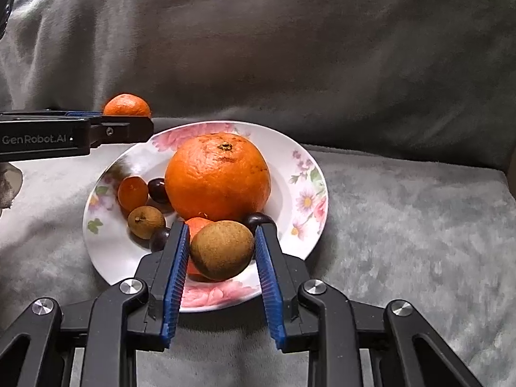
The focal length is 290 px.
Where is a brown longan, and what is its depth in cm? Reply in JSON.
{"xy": [222, 249], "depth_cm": 11.4}
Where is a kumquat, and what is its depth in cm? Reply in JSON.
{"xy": [133, 191], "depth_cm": 21.6}
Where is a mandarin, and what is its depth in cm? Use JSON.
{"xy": [127, 105], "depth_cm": 20.3}
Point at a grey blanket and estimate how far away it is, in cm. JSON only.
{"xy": [265, 47], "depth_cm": 23.8}
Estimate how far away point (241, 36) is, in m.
0.237
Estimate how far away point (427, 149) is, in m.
0.230
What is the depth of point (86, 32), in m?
0.288
